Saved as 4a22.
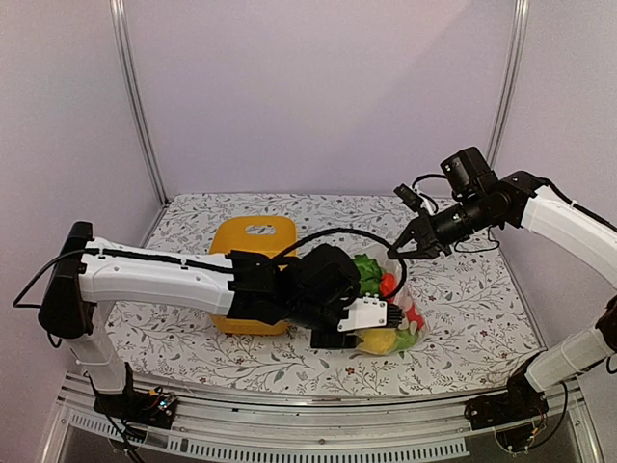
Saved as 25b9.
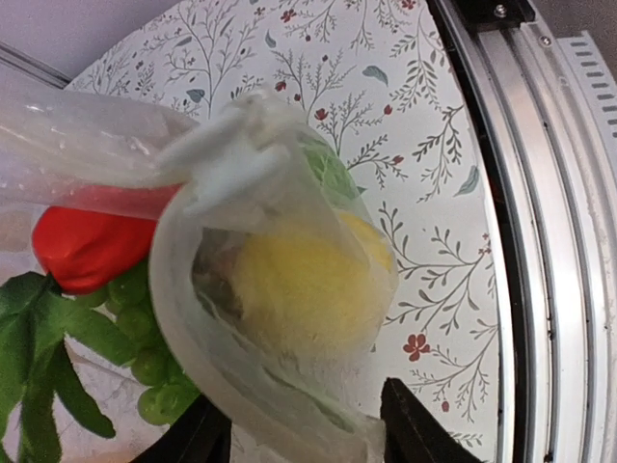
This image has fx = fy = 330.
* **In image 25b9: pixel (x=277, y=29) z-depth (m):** 0.31
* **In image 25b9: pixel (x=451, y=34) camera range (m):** 0.23
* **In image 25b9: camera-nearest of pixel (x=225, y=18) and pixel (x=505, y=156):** pixel (x=505, y=156)
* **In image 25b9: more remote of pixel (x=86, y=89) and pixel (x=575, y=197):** pixel (x=86, y=89)
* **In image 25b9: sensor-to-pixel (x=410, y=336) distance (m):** 0.21
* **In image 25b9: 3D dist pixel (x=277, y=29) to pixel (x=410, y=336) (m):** 0.32
